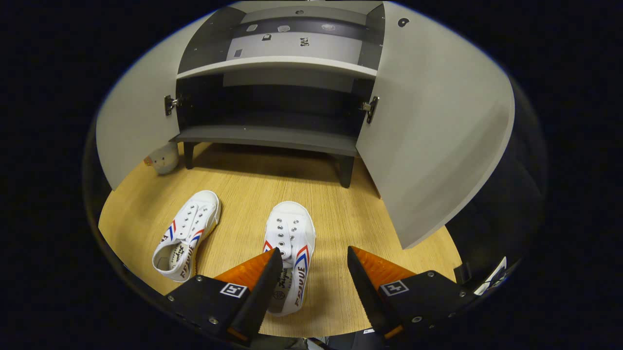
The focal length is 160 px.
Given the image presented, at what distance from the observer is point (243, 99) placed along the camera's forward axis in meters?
0.552

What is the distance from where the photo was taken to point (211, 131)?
337mm

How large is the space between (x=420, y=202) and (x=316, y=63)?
0.340m

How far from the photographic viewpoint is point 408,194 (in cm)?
17.2

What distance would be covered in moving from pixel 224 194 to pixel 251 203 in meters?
0.081

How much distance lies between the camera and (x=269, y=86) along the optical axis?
0.527 metres

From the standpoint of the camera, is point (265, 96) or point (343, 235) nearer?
point (343, 235)

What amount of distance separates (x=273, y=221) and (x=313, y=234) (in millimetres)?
76

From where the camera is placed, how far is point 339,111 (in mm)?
616

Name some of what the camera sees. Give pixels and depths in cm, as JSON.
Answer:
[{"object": "wooden floor", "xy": [341, 213], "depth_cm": 35.7}, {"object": "open shoe cabinet", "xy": [272, 136], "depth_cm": 35.0}]

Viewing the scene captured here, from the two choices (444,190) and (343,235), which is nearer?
(444,190)

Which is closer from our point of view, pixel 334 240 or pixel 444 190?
pixel 444 190

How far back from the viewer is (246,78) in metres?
0.489

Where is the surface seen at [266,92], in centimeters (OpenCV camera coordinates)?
(-19.1, -41.6, 54.5)

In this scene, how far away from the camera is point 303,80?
52.0 cm

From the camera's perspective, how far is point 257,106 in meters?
0.585

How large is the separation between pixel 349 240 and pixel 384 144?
226 mm

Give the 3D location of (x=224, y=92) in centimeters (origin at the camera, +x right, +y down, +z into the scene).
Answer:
(-39.2, -44.1, 51.0)
